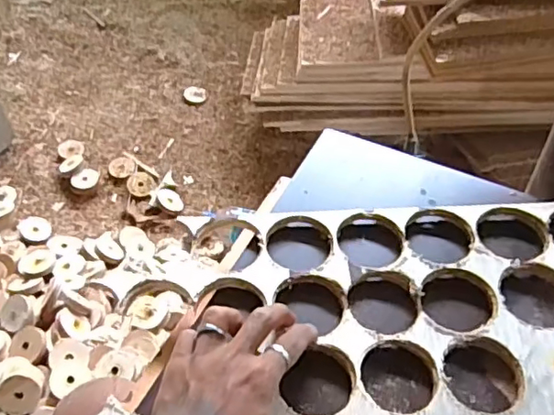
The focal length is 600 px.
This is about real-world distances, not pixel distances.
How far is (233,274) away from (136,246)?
0.590m

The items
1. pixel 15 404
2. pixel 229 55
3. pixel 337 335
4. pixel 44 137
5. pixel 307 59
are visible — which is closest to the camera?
pixel 337 335

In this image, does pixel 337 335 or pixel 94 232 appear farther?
pixel 94 232

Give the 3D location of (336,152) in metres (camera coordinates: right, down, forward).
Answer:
(0.058, -0.055, 0.605)

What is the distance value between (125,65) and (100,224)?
51.1cm

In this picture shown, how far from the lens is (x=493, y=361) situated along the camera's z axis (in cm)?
45.7

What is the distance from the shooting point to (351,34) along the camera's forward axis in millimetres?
1114

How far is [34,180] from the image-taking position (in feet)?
3.795

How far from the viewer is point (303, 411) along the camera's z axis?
423 millimetres

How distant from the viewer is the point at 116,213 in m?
1.115

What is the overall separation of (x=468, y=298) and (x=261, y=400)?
210mm

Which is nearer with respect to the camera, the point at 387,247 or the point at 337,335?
the point at 337,335

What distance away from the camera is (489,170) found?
1183mm

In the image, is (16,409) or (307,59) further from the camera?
(307,59)

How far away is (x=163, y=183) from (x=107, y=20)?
61.2 centimetres

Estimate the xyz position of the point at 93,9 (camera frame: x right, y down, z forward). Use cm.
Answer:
(-48.9, -52.7, 155.5)

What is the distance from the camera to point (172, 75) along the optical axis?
140.2 centimetres

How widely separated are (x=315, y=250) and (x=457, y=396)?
0.170m

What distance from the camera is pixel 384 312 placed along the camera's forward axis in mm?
487

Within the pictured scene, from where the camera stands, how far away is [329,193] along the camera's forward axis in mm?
567

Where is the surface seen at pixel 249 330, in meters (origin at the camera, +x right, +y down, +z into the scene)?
(-0.020, 0.084, 0.408)

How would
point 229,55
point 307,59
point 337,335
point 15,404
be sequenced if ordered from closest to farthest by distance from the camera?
point 337,335 → point 15,404 → point 307,59 → point 229,55

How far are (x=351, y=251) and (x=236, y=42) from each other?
1.076m
